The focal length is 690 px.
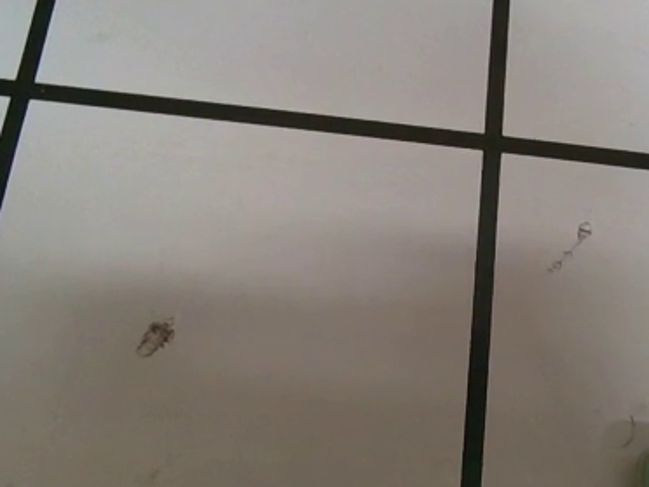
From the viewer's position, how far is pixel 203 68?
154mm

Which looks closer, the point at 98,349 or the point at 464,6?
the point at 98,349

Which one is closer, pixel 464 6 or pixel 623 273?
pixel 623 273

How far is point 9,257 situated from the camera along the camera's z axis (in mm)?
143

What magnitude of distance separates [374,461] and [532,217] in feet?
0.193

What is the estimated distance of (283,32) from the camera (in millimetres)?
156

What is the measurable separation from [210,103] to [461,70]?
0.179 ft

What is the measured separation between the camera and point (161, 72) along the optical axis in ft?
0.504

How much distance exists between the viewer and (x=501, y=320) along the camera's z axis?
0.439 ft

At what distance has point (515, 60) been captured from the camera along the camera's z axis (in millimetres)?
151

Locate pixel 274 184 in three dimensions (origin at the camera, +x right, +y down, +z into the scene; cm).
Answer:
(-1.0, -1.2, 14.5)

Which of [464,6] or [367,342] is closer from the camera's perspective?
[367,342]

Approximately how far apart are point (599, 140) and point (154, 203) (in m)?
0.094

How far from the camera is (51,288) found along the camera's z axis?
0.140 m

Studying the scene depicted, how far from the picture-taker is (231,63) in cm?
15.4

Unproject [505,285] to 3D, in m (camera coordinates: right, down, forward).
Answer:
(0.036, 0.008, 0.136)

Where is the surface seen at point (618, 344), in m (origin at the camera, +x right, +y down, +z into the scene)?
(0.059, 0.020, 0.131)

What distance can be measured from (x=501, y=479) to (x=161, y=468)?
0.063m

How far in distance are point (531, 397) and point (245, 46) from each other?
9.6cm

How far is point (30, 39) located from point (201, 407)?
8.8 cm

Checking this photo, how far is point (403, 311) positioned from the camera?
5.33 inches
